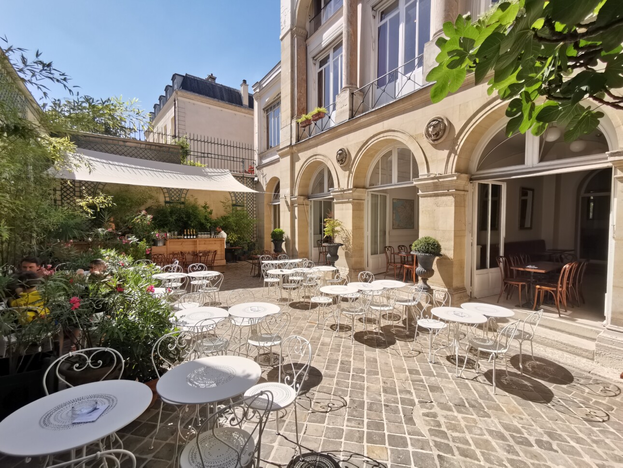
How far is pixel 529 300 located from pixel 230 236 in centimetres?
1036

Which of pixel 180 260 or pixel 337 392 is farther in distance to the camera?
pixel 180 260

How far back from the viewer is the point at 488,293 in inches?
235

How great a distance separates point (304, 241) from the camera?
1027cm

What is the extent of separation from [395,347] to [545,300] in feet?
12.0

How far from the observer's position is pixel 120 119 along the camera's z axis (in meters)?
4.49

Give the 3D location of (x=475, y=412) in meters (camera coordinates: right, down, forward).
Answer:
(1.62, 1.76, 2.82)

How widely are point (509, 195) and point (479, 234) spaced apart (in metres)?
2.93

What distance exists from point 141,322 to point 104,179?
7101 millimetres

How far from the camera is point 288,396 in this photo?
7.73 ft

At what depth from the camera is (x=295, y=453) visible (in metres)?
2.28

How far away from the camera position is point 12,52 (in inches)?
117

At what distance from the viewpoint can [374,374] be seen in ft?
11.4

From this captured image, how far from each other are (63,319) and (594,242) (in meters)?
12.8

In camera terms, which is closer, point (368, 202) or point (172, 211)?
point (368, 202)

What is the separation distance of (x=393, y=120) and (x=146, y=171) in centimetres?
822

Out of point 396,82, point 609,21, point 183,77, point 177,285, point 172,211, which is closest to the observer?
point 609,21

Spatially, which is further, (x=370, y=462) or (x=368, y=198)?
(x=368, y=198)

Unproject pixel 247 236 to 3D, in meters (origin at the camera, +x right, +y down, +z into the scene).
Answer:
(-2.92, 0.10, 13.09)

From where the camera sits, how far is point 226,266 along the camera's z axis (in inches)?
445

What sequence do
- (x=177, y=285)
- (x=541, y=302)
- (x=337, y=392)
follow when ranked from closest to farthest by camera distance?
1. (x=337, y=392)
2. (x=541, y=302)
3. (x=177, y=285)

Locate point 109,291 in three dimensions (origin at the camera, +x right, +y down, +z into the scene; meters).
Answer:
(-2.20, 0.62, 3.11)

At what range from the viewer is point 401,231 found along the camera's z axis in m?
9.28
